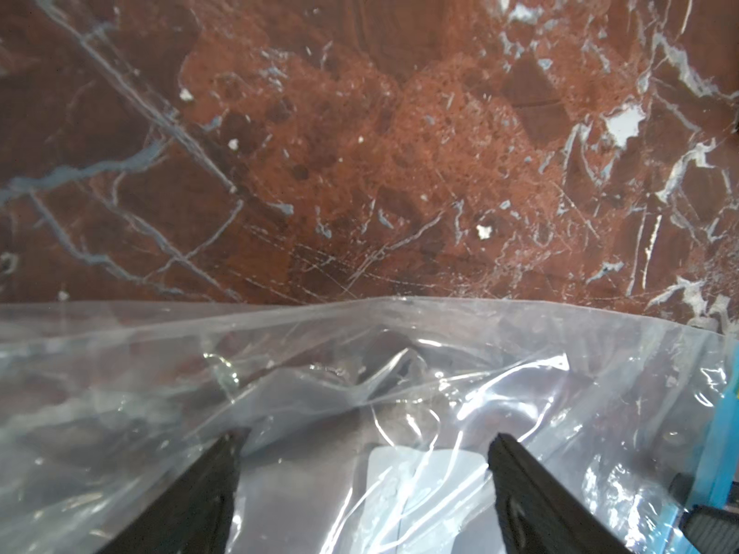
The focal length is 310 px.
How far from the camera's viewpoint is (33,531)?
8.1 centimetres

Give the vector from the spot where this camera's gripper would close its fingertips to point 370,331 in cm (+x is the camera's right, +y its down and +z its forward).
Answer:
(0.2, -3.3, 1.0)

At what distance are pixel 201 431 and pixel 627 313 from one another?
0.18 meters

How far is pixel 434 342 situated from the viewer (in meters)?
0.11

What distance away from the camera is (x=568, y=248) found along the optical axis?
0.13 meters

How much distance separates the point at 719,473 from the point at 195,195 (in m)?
0.26

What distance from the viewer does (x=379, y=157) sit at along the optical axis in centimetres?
10.0

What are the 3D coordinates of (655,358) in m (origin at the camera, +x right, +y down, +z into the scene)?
(0.142, 0.038, 0.156)

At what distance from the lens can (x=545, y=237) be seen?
0.12 metres

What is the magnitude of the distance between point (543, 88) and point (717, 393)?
7.58 inches

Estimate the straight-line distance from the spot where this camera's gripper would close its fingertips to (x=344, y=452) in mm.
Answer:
15

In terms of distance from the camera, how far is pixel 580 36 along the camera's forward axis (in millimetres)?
117

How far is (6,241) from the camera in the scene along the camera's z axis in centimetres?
7.4

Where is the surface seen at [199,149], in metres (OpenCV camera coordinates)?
(-0.046, -0.033, 0.084)

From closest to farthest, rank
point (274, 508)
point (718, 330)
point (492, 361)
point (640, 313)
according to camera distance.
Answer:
point (274, 508), point (492, 361), point (640, 313), point (718, 330)

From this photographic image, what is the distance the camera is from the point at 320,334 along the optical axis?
10.0 cm

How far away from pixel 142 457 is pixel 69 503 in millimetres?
20

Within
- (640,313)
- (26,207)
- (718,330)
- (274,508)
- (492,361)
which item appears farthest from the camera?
(718,330)

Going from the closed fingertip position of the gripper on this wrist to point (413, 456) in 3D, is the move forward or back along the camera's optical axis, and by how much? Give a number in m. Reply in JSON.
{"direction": "forward", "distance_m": 0.021}

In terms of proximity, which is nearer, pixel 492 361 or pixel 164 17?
pixel 164 17

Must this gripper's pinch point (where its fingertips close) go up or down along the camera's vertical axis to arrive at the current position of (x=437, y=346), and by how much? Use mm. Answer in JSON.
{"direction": "up", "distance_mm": 26}

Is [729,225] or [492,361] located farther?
[729,225]

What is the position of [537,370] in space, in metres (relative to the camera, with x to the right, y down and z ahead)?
(0.071, 0.037, 0.132)

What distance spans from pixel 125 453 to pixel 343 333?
6.9 cm

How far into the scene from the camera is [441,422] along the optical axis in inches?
4.68

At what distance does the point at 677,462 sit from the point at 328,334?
0.692ft

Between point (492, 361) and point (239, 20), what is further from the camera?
point (492, 361)
